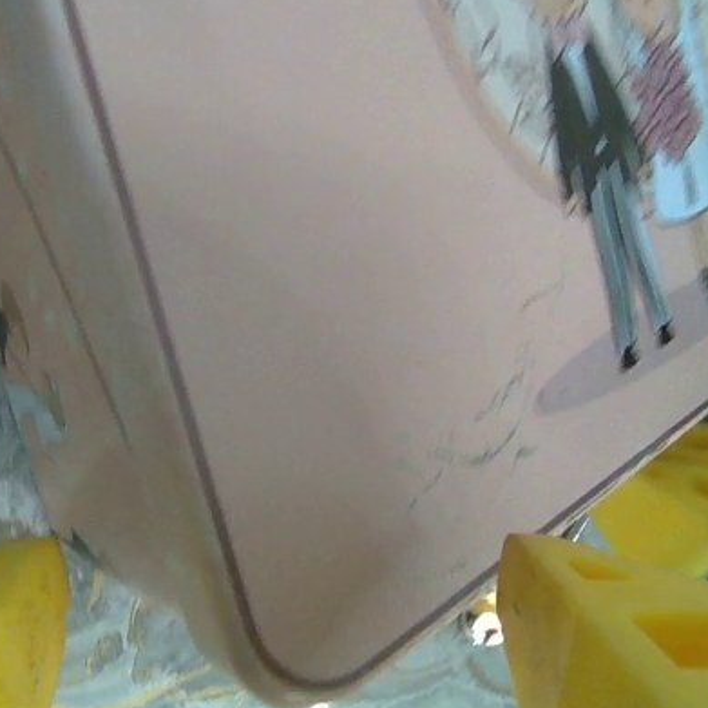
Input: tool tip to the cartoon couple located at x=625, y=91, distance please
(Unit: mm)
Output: 118 mm.
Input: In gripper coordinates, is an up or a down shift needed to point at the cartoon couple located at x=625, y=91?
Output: Up.
